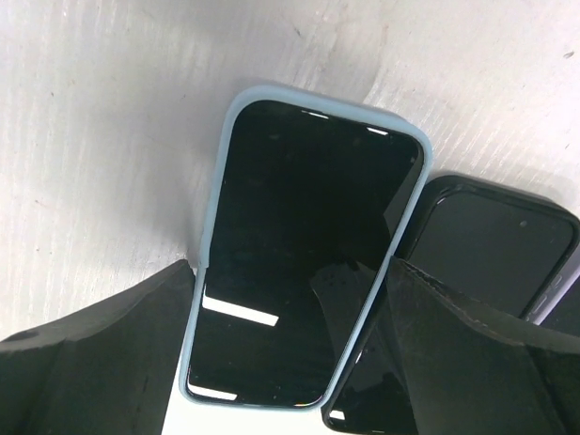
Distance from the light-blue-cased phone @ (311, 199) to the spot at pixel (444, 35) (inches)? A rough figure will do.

Approximately 3 inches.

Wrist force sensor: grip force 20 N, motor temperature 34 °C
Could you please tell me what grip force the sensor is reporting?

20 N

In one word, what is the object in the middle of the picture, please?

Phone

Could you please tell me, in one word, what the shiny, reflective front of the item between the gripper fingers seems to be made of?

Glass

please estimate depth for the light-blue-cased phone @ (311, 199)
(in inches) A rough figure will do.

Approximately 5 inches.

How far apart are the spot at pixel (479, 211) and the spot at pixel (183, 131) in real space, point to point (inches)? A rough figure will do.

Approximately 5 inches.

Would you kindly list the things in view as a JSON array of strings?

["light-blue-edged phone", "black phone", "purple-edged object at the right edge", "two dark gripper fingers", "pale surface"]

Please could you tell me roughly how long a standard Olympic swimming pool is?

About 50 metres

